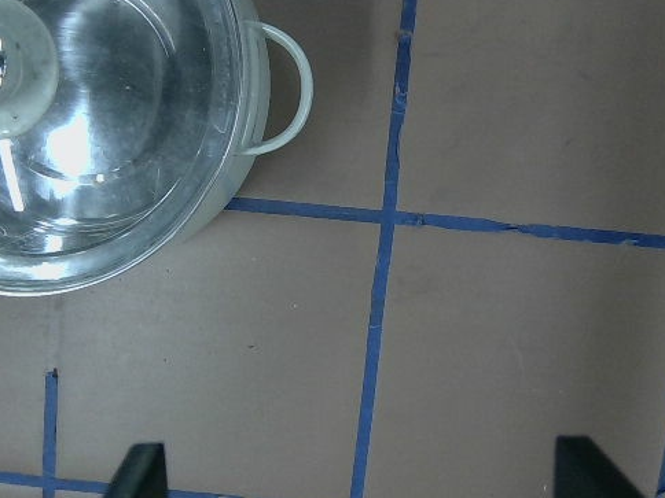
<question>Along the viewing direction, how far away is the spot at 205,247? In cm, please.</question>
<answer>I'd say 47.5 cm.</answer>
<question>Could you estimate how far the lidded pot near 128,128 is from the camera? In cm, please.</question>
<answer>Its depth is about 38.1 cm.</answer>
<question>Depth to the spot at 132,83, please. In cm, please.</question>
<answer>Roughly 37.9 cm from the viewpoint.</answer>
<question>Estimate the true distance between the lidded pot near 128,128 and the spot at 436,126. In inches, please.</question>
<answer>Around 8.4 in, point to point.</answer>
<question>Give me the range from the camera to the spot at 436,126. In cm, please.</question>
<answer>Depth: 46.1 cm.</answer>
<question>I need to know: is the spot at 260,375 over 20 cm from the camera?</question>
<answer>Yep.</answer>
